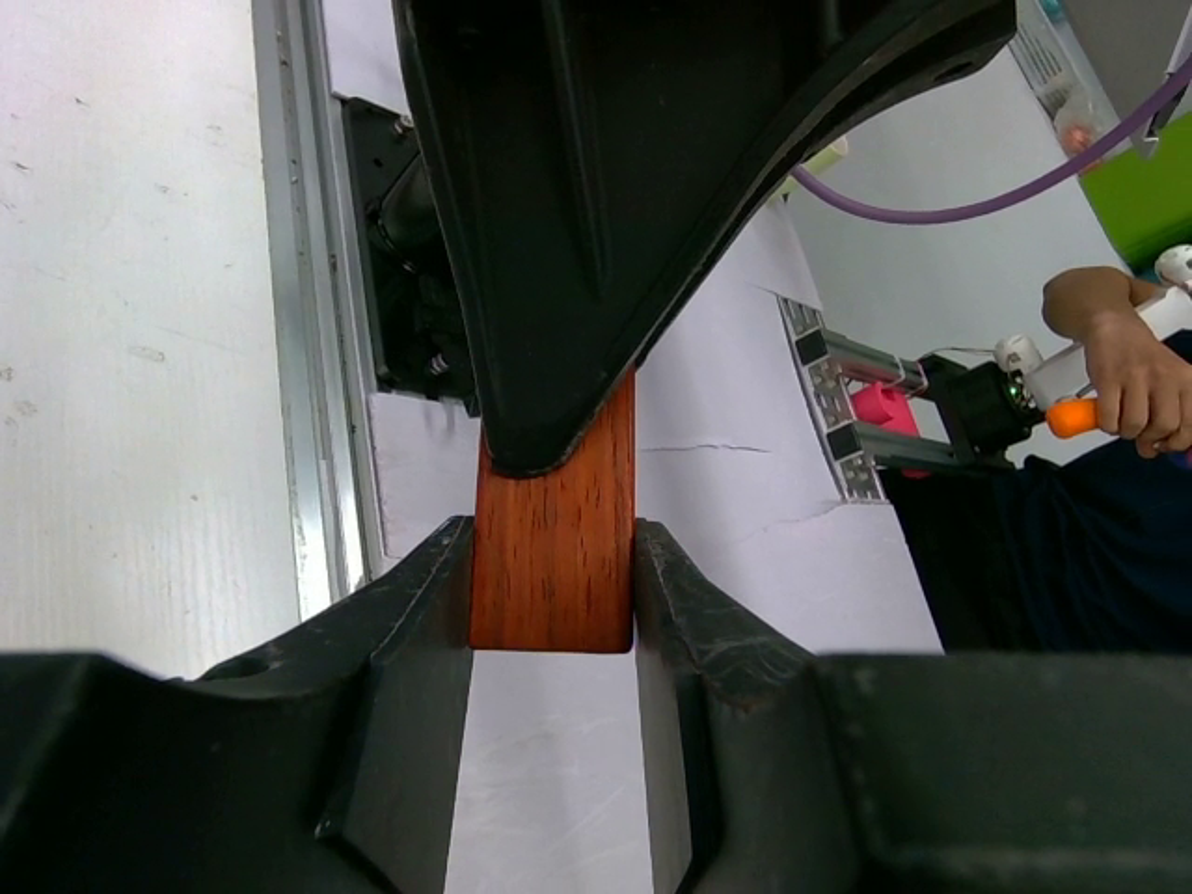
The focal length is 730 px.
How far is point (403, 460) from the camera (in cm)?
38.1
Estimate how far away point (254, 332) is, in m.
0.36
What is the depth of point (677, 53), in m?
0.11
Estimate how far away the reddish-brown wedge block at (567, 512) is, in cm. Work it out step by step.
True size ≈ 2.9 cm
Opposite edges: (477, 510), (633, 514)
Size in pixels = √((633 − 477)² + (514 − 510)²) = 156 px
Distance from the camera = focal length × true size / size in pixels = 730 × 2.9 / 156 = 13.6 cm
